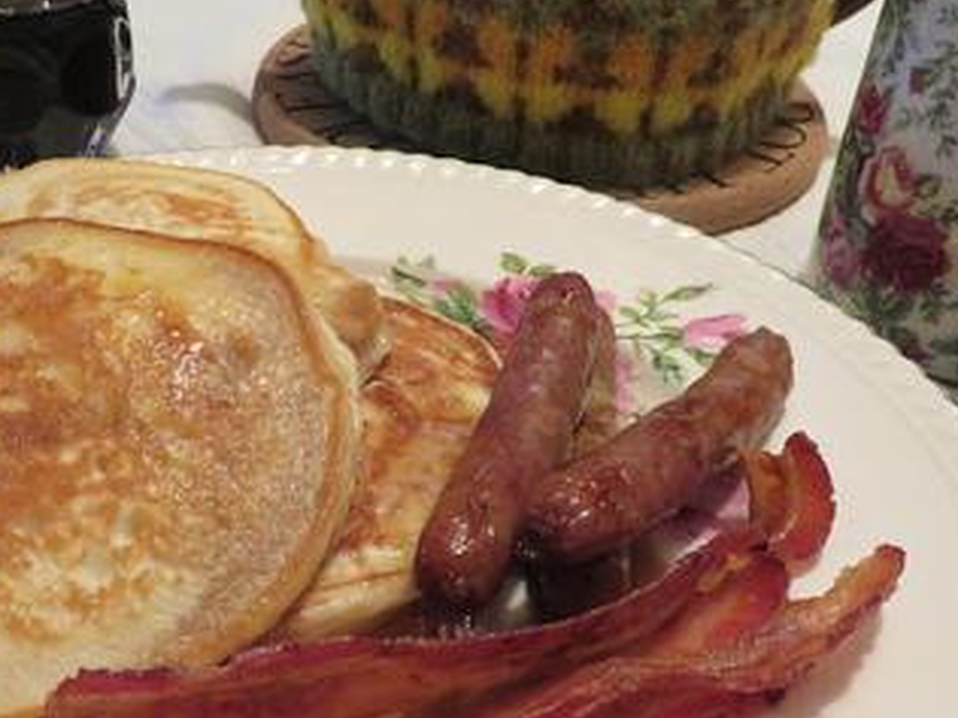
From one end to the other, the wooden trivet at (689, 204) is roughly 15 cm.
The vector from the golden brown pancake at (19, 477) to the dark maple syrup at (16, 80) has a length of 19 cm.
